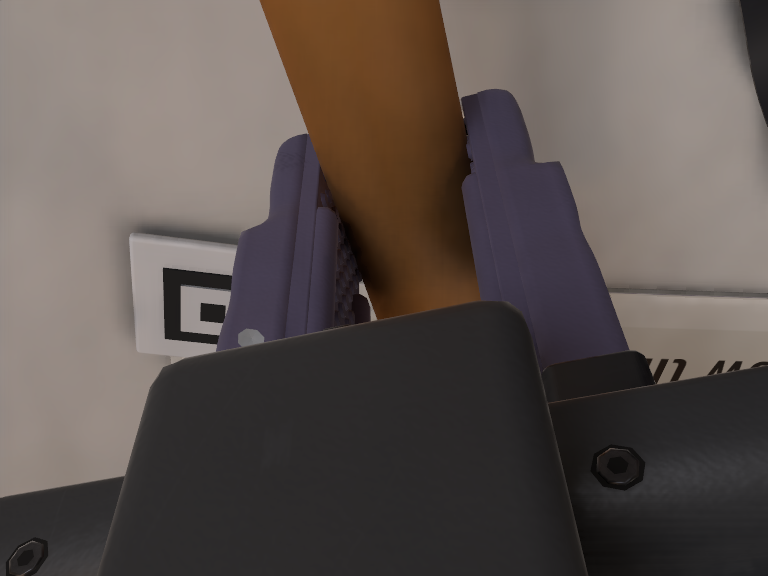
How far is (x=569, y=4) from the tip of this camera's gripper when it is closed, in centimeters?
11.1

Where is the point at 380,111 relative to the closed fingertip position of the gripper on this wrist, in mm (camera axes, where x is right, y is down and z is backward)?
(-5, -3, 39)

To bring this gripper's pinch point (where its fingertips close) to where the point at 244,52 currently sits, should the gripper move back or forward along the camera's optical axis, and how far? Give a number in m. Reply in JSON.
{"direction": "forward", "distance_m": 0.081}

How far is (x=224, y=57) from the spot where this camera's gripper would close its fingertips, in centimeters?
11.2

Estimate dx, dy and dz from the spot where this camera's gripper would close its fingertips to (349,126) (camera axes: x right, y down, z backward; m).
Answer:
(-0.010, -0.001, 0.037)

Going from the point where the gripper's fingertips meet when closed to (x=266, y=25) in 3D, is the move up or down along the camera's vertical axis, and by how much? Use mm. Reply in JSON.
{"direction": "up", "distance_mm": 58}

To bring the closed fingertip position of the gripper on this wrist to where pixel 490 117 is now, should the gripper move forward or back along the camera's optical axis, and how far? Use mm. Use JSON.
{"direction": "back", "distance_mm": 22}

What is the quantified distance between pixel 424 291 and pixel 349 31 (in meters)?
0.054

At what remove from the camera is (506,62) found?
0.793 feet

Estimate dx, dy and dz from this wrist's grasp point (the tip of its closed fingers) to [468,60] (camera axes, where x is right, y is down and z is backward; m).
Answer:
(0.023, -0.050, -0.085)

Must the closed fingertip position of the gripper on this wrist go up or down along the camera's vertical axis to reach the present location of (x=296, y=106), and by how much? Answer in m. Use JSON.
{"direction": "up", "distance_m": 0.037}

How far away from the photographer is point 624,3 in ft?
0.752

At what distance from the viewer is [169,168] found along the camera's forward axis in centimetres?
26.6

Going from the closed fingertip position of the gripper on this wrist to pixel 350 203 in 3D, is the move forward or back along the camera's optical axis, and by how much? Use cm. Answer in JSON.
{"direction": "back", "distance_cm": 2.3}

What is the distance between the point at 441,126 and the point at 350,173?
0.058 ft

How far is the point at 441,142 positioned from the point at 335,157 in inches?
0.73

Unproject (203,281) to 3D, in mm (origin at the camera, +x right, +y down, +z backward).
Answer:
(-72, -3, -290)

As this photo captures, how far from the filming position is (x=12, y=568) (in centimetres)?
7.6

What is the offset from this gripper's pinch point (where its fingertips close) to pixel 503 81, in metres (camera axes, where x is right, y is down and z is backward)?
(0.036, -0.044, -0.090)

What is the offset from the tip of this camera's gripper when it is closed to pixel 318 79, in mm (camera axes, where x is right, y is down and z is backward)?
(-15, -7, 42)
